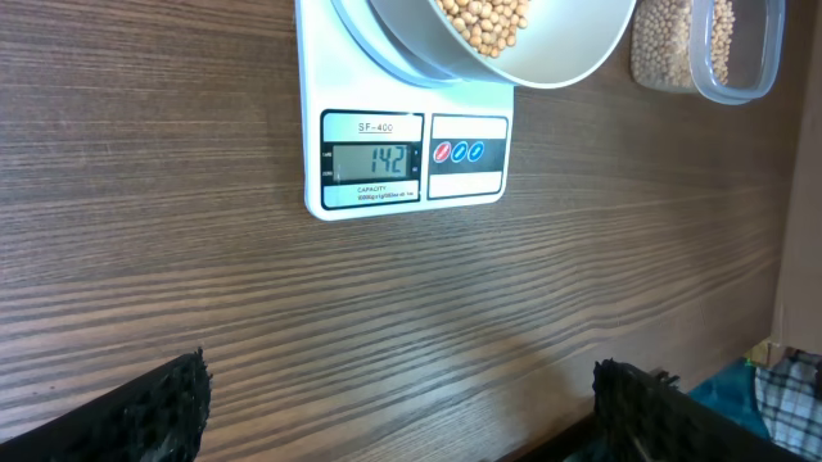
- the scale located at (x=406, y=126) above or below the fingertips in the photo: Above.
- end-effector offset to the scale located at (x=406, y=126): 0.3 cm left, 1.9 cm up and 18.3 cm forward.
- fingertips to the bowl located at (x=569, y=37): 9.0 cm right, 6.8 cm up and 18.9 cm forward.
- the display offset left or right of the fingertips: 2.7 cm left.
